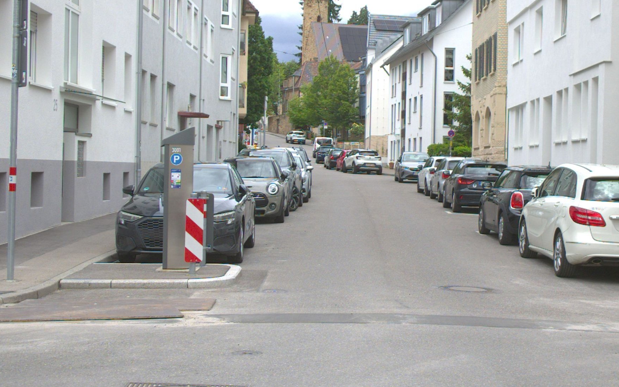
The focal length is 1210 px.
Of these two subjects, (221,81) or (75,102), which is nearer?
(75,102)

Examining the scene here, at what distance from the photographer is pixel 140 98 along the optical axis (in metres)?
28.3

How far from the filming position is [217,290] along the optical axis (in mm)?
13894

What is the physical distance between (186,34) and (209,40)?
18.0 feet

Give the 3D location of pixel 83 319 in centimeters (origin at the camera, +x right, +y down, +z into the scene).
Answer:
(-206, 113, 1102)

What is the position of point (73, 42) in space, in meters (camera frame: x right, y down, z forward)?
(-4.17, -2.64, 21.39)

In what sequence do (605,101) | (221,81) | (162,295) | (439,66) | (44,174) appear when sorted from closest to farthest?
1. (162,295)
2. (44,174)
3. (605,101)
4. (221,81)
5. (439,66)

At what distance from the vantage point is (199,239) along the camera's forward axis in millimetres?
14362

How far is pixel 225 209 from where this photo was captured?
14.5 m

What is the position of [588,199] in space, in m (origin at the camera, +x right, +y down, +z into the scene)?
(3.72, 0.08, 16.16)

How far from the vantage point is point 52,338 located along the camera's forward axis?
32.5ft

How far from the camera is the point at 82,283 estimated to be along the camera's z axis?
45.8 ft

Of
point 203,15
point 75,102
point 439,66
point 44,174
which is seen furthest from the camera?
point 439,66

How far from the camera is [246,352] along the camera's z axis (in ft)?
30.4

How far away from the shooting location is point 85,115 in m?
23.9

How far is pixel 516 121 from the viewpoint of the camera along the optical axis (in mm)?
51387

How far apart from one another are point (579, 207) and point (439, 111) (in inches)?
2432

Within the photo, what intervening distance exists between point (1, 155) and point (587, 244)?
8.22 m

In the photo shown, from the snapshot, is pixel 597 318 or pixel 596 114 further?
pixel 596 114

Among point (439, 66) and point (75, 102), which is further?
point (439, 66)

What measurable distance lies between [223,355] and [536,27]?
3517 centimetres

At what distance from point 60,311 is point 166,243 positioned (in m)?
5.11

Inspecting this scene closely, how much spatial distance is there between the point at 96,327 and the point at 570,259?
7992mm
